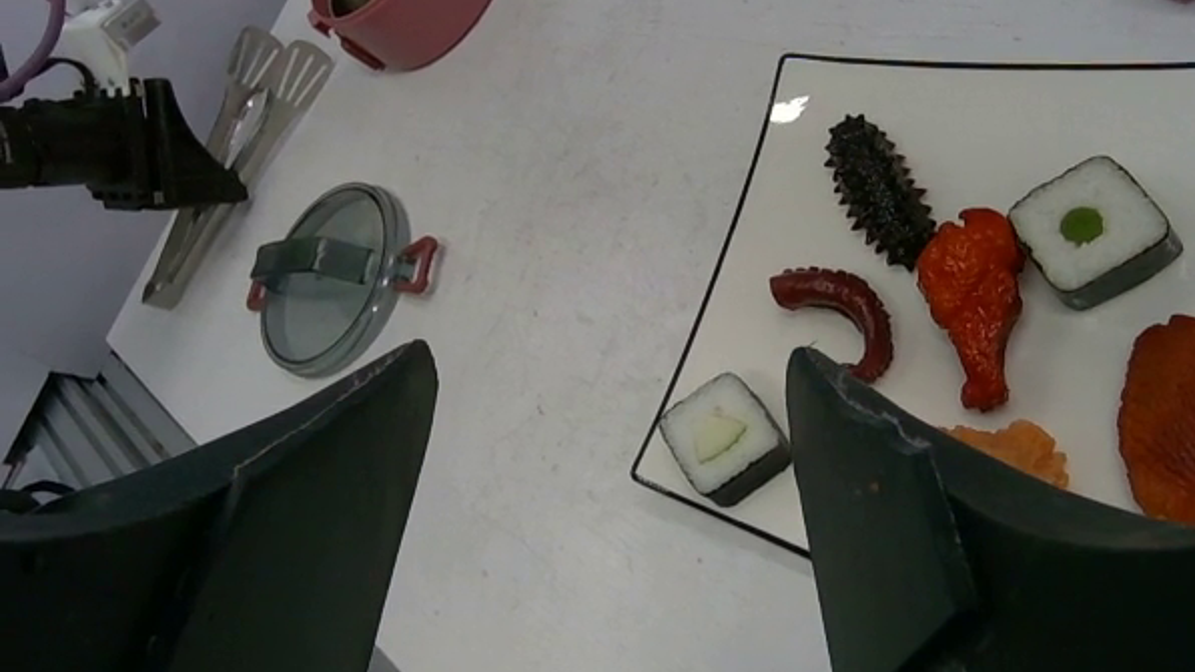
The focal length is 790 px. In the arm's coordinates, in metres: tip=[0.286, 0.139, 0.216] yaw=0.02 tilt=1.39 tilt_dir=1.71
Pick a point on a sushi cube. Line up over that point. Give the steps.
Sushi cube: at (1089, 225)
Going straight down, the gripper lands at: (908, 522)
Offset right in the image: about 0.085 m
Offset up in the image: about 0.088 m
Image right, in the arm's axes = (cos(yaw), sin(yaw)) = (cos(0.02), sin(0.02)) = (1.000, 0.020)
Image up, in the arm's axes = (-sin(yaw), cos(yaw)) = (-0.020, 1.000)
Move = offset right * image right + offset up * image up = 0.085 * (1.000, 0.020) + 0.088 * (-0.020, 1.000) = (0.083, 0.090) m
Goal = tip + move = (0.286, 0.139) + (0.083, 0.090) = (0.369, 0.229) m
Length of the move = sqrt(0.083^2 + 0.090^2) = 0.122 m
Already lined up (within 0.02 m)? 0.122 >= 0.02, so no
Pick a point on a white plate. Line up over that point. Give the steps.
White plate: at (983, 135)
Going straight down, the gripper lands at: (908, 522)
Offset right in the image: about 0.056 m
Offset up in the image: about 0.155 m
Image right, in the arm's axes = (cos(yaw), sin(yaw)) = (cos(0.02), sin(0.02)) = (1.000, 0.020)
Image up, in the arm's axes = (-sin(yaw), cos(yaw)) = (-0.020, 1.000)
Move = offset right * image right + offset up * image up = 0.056 * (1.000, 0.020) + 0.155 * (-0.020, 1.000) = (0.053, 0.156) m
Goal = tip + move = (0.286, 0.139) + (0.053, 0.156) = (0.339, 0.295) m
Length of the move = sqrt(0.053^2 + 0.156^2) = 0.165 m
Already lined up (within 0.02 m)? 0.165 >= 0.02, so no
